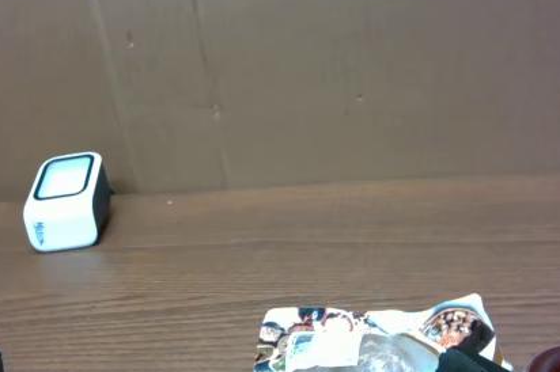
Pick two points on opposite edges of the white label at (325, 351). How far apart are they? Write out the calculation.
Actual span ≈ 4.5 cm
Endpoints: (287, 351), (358, 351)
Span in the image = 358 - 287 = 71 px
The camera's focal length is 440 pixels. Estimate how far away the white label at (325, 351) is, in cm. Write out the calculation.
Depth = focal length * actual span / span in the image = 440 * 4.5 / 71 = 27.9 cm
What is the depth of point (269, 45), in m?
0.559
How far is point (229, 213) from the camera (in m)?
0.584
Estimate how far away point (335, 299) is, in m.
0.397
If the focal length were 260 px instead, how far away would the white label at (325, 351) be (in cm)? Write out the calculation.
Depth = focal length * actual span / span in the image = 260 * 4.5 / 71 = 16.5 cm
